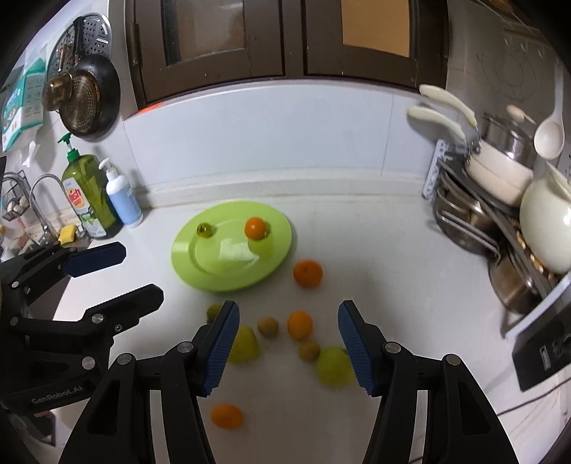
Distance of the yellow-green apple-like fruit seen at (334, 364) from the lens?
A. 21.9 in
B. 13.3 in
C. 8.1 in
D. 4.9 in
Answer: C
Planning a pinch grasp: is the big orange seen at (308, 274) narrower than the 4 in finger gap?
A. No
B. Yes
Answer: B
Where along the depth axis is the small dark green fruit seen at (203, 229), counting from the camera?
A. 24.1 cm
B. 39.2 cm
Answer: B
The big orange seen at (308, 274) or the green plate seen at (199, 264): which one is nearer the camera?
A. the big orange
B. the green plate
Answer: A
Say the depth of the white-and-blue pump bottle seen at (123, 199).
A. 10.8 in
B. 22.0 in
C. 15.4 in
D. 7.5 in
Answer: C
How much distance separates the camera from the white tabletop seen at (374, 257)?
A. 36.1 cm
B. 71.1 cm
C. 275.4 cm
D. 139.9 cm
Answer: A
